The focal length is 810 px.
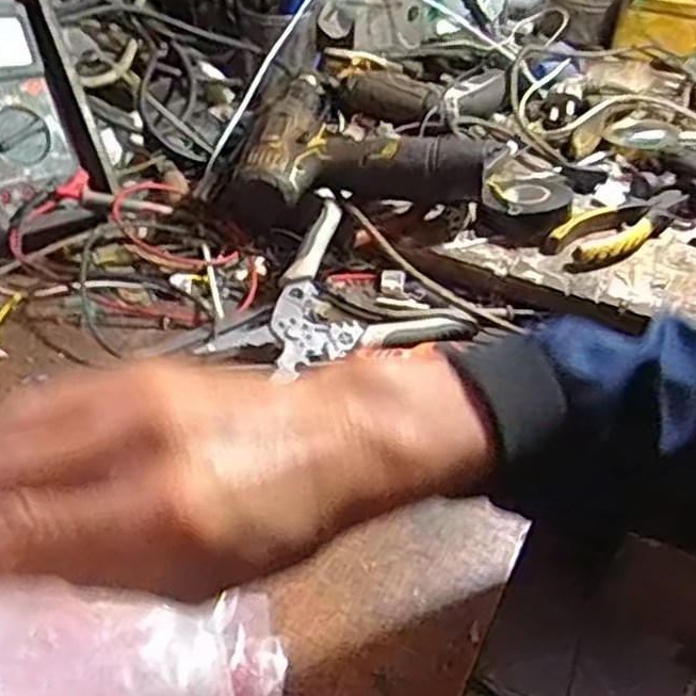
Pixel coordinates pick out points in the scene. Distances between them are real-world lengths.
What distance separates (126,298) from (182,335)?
2.23 inches

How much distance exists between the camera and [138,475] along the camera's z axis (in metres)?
0.23

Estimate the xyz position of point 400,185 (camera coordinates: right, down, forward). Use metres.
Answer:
(0.041, -0.127, 0.634)

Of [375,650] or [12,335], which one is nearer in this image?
[375,650]

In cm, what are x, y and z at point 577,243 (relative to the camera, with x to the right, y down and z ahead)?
(18.0, -8.2, 63.9)

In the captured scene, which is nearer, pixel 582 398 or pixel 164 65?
pixel 582 398

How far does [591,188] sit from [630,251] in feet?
0.32

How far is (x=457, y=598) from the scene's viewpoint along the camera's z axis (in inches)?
16.92

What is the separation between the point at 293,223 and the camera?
27.34 inches

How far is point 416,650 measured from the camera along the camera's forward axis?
40.5 centimetres

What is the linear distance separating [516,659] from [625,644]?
0.17 m

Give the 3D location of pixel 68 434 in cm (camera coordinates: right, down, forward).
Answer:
(-8.2, 2.5, 24.0)

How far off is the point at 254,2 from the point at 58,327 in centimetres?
44.3

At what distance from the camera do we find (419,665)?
39.9 cm

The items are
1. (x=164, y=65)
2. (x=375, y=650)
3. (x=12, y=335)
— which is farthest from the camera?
(x=164, y=65)

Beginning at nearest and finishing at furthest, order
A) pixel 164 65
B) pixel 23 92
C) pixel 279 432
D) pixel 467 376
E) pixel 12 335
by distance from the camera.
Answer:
pixel 279 432, pixel 467 376, pixel 12 335, pixel 23 92, pixel 164 65

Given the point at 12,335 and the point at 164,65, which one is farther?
the point at 164,65

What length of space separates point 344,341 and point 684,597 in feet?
3.28

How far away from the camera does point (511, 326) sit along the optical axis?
1.965ft

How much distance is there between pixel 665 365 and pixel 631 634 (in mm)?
1108

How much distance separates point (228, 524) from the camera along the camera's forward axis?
0.763 feet

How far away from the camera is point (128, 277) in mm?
604

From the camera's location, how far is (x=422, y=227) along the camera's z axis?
2.106 ft
